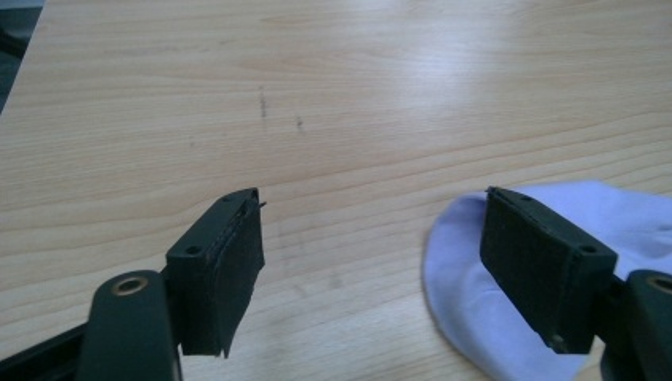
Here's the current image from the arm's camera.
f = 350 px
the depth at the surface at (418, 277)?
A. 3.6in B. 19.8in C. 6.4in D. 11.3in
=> C.
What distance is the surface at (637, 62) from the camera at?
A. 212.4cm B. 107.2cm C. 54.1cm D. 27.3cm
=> D.
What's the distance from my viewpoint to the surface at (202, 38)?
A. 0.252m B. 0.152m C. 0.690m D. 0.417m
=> A.
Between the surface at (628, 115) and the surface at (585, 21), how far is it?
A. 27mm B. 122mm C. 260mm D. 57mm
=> B.
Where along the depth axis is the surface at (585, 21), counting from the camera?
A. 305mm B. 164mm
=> A.
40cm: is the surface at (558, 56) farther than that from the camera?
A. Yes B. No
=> B.
